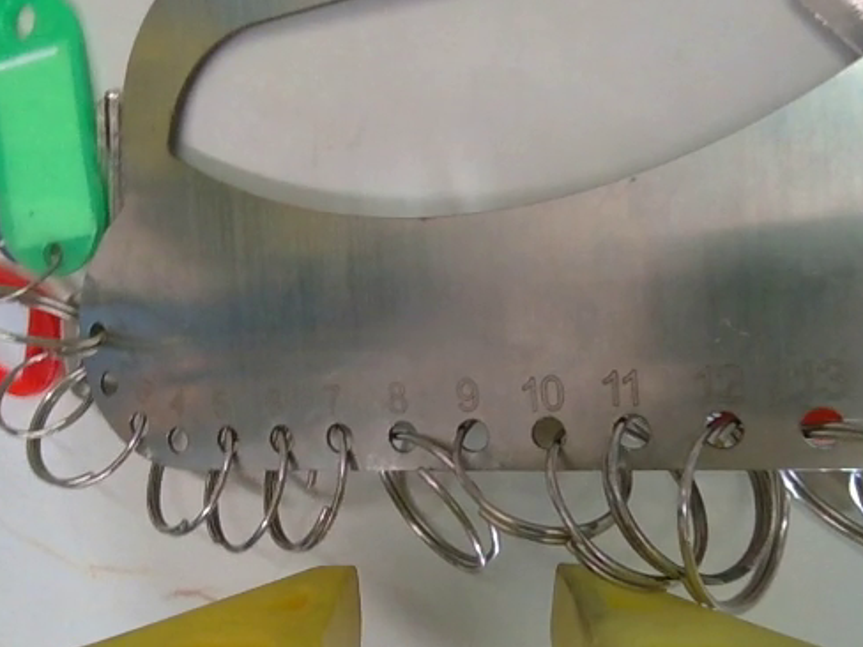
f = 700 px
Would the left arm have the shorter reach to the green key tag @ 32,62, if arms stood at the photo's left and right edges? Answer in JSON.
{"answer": "yes"}

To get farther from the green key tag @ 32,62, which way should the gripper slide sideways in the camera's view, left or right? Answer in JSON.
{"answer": "right"}

